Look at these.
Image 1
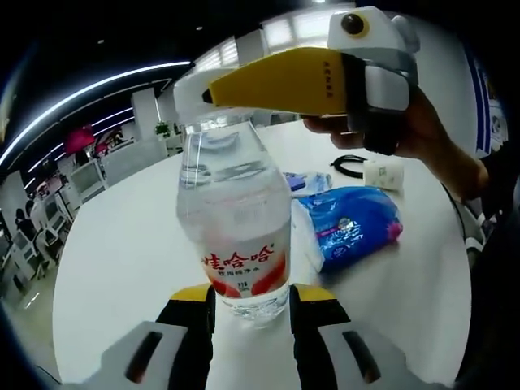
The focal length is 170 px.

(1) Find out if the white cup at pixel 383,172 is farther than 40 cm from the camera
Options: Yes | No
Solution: No
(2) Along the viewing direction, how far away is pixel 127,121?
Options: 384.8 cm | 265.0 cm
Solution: 384.8 cm
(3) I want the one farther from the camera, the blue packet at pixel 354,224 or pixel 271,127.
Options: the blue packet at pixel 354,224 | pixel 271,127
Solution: pixel 271,127
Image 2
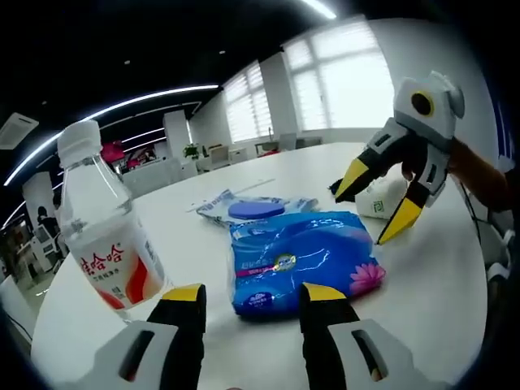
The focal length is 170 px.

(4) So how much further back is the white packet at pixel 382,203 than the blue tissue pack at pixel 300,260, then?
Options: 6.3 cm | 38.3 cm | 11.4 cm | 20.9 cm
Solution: 6.3 cm
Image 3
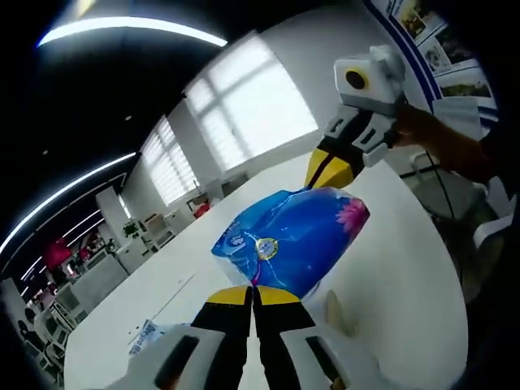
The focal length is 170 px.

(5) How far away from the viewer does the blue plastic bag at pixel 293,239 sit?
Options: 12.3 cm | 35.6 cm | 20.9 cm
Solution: 12.3 cm
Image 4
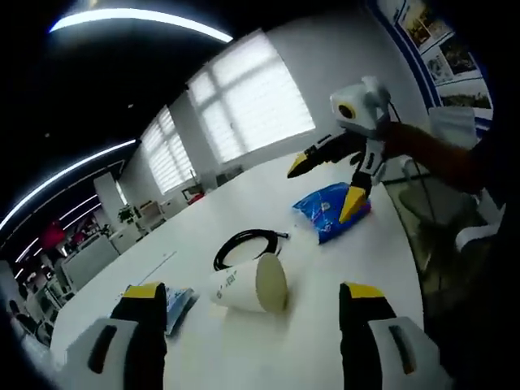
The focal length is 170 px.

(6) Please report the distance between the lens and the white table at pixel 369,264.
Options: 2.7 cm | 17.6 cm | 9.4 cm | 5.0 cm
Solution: 17.6 cm
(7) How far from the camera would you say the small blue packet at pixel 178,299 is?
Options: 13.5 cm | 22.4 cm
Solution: 22.4 cm
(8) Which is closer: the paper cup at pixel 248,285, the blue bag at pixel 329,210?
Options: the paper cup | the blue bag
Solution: the paper cup
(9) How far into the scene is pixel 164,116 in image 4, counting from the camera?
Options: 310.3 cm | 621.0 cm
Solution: 310.3 cm
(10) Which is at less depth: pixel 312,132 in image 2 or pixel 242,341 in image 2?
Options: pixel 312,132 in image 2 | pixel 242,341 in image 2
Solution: pixel 242,341 in image 2
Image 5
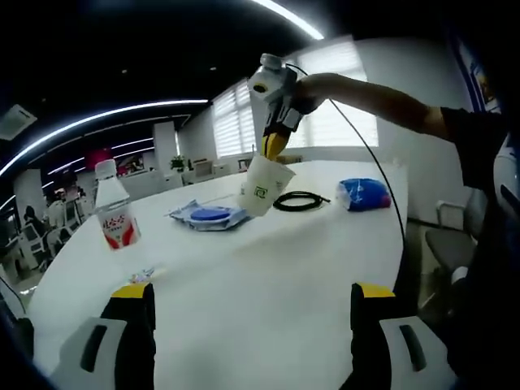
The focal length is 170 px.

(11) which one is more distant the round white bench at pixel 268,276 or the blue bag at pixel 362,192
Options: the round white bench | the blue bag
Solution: the blue bag
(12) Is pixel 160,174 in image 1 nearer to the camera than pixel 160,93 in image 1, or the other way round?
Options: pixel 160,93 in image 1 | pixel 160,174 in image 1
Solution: pixel 160,174 in image 1
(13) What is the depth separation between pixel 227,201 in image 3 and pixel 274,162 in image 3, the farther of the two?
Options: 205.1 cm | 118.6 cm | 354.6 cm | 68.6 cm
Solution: 118.6 cm
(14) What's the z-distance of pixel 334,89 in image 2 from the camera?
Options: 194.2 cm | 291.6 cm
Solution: 194.2 cm
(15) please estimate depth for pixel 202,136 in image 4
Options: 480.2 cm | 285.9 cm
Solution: 285.9 cm
